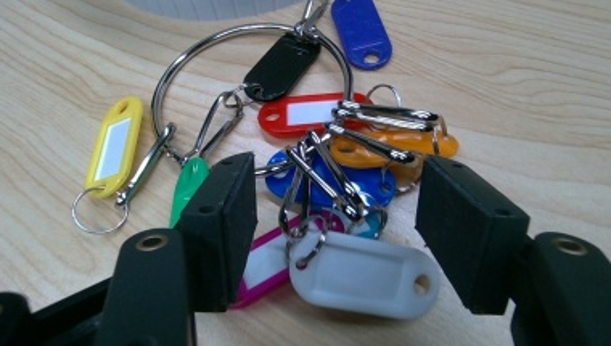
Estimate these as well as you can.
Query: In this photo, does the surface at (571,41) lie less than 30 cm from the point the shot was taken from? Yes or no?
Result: yes
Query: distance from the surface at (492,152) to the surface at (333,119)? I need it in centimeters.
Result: 6.4
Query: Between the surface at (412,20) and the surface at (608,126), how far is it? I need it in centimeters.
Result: 9.5
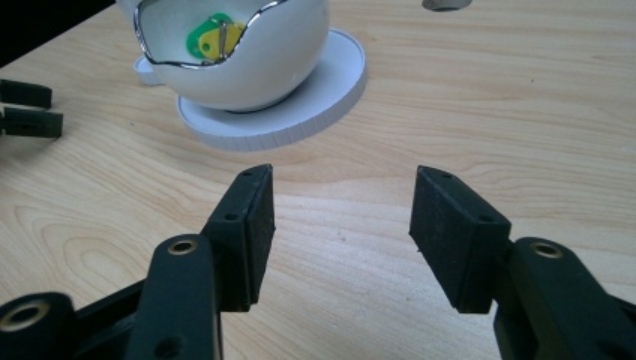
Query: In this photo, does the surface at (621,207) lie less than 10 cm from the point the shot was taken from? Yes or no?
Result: no
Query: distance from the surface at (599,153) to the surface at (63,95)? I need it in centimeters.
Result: 49.1
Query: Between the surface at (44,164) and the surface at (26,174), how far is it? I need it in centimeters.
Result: 1.5
